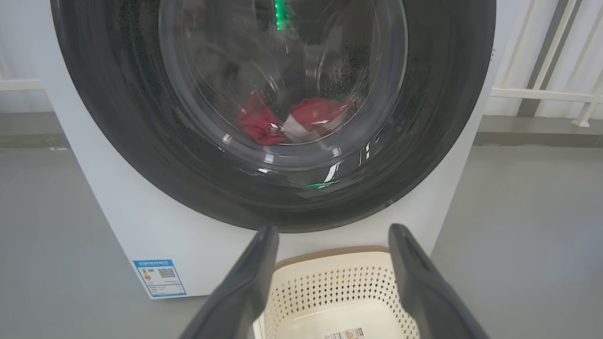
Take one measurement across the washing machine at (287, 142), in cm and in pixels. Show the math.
Actual size ~ 56.7 cm
Edge pixels: (69, 142), (472, 142)
Size in pixels = 472 - 69 = 403 px
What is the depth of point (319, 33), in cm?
40.2
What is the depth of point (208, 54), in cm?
38.9
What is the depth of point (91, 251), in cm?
67.2
